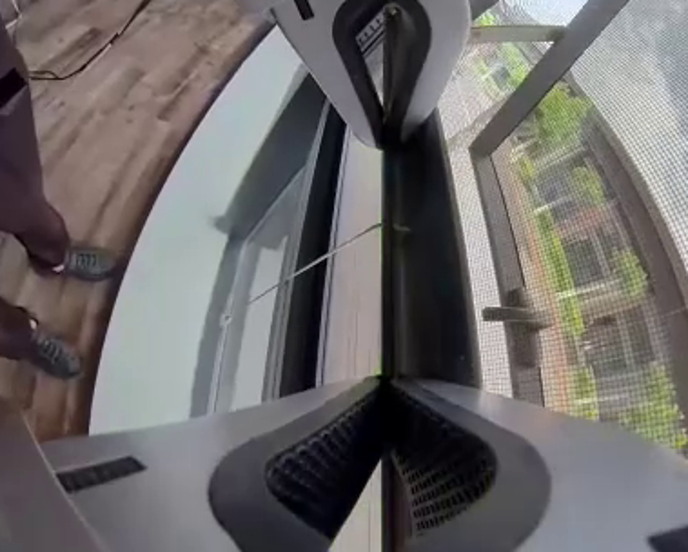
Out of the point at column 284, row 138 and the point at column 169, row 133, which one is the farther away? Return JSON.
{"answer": "point at column 169, row 133"}
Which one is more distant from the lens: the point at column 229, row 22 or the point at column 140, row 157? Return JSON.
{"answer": "point at column 229, row 22"}
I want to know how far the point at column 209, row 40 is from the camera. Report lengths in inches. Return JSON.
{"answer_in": 51.0}
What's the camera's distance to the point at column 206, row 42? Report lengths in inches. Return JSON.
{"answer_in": 50.3}
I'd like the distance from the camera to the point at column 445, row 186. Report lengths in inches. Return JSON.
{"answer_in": 5.2}
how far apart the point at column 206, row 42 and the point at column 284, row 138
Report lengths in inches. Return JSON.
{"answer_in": 57.8}
